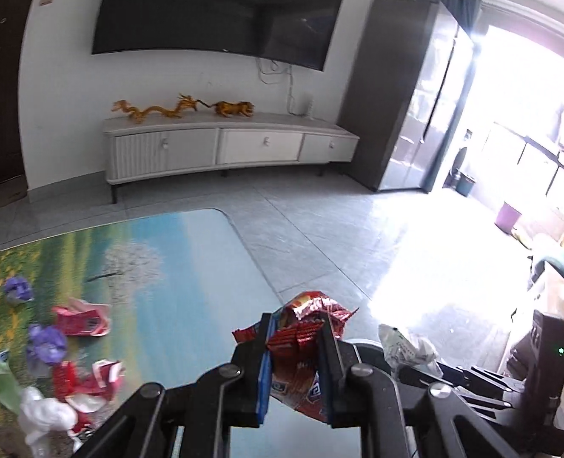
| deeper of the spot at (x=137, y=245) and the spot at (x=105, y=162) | spot at (x=105, y=162) |
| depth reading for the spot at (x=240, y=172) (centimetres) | 178 |
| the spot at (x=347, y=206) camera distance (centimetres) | 170 |
